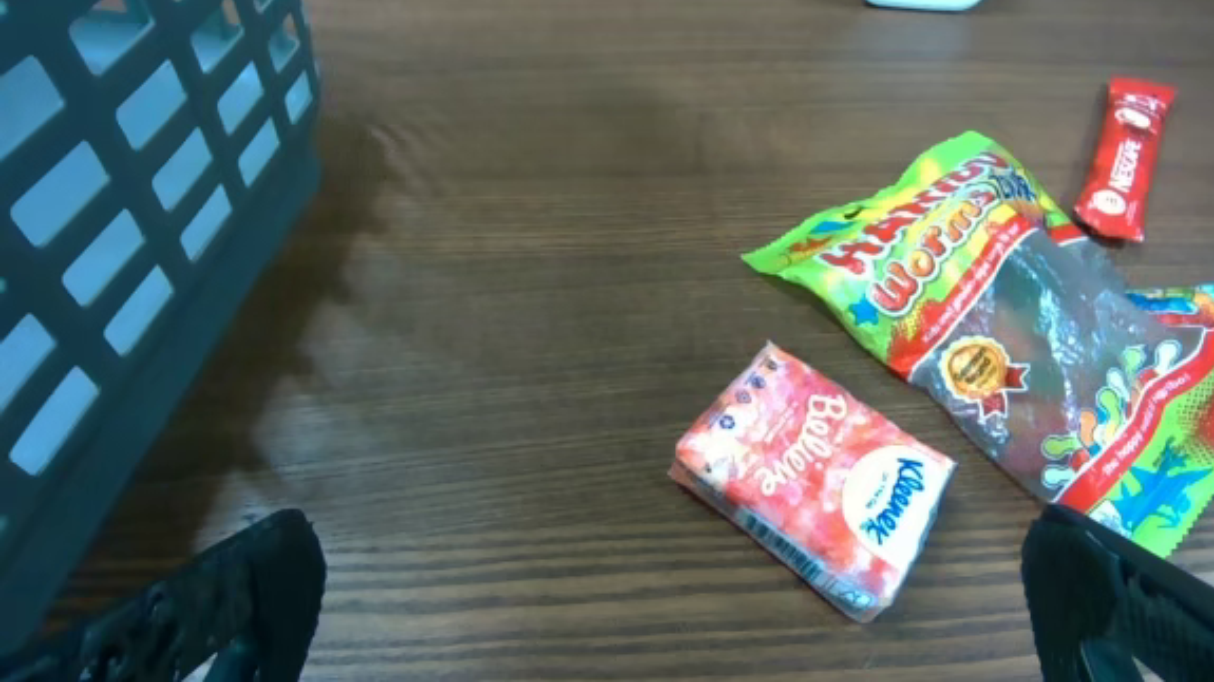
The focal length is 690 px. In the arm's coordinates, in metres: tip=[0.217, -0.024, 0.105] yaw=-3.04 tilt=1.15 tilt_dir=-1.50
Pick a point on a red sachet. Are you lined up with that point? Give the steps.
Red sachet: pixel (1109, 207)
Spot straight below the gripper: below the image
Offset right in the image ≈ 0.211 m
Offset up in the image ≈ 0.208 m
Image right, in the arm's axes = (cos(yaw), sin(yaw)) = (cos(-3.04), sin(-3.04)) = (-0.995, -0.101)
Image up, in the arm's axes = (-sin(yaw), cos(yaw)) = (0.101, -0.995)
Move = offset right * image right + offset up * image up = 0.211 * (-0.995, -0.101) + 0.208 * (0.101, -0.995) = (-0.189, -0.228) m
Target = tip + move = (0.217, -0.024) + (-0.189, -0.228) = (0.028, -0.252) m
Length of the move = sqrt((-0.189)^2 + (-0.228)^2) = 0.296 m
Lined up (within 0.02 m)? 0.296 >= 0.02, so no
